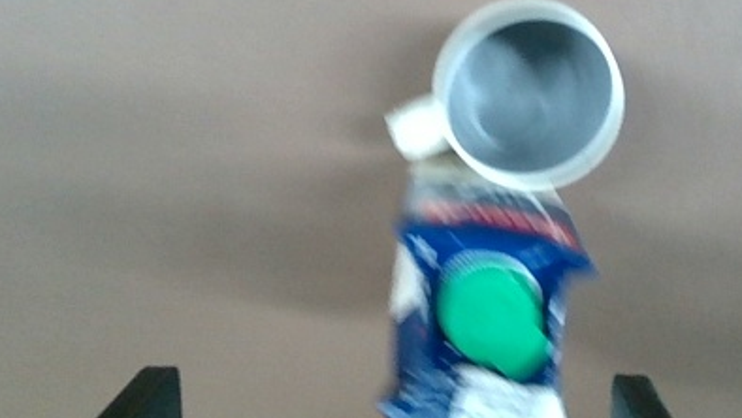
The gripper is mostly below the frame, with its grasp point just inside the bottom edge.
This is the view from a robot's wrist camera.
**Question:** I need to know whether the round green cap is less than 30 cm from the hand's fingertips. (yes/no)
**Answer:** Yes

